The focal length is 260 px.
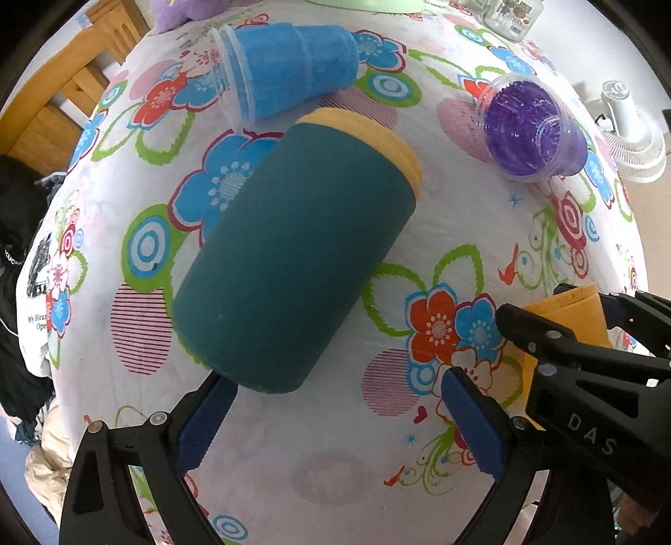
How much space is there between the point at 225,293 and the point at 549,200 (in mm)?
238

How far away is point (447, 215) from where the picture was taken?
0.470 ft

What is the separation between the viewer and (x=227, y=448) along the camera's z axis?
0.124 meters

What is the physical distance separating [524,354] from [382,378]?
10.3cm

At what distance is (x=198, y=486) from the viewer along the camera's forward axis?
119 millimetres

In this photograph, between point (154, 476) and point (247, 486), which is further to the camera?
point (247, 486)

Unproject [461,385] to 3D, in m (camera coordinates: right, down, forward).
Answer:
(0.052, 0.039, 0.095)

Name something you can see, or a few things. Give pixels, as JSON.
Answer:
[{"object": "wooden chair", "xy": [38, 133]}, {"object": "orange cup", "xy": [565, 310]}, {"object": "glass jar", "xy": [511, 16]}, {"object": "blue cup", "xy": [289, 71]}, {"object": "white fan", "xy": [633, 138]}]

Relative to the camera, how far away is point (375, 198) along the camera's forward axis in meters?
0.087

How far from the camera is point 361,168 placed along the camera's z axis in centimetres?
8.2

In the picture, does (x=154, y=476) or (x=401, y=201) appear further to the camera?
(x=401, y=201)

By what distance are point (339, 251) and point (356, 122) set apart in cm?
5.1

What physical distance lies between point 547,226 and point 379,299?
15.3 cm

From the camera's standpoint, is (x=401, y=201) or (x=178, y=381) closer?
(x=401, y=201)

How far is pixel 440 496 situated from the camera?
0.414ft

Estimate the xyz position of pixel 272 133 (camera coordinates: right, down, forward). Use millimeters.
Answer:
(-43, -106, 144)

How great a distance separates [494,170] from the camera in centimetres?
14.9

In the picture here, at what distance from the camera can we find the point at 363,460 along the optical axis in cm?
12.8
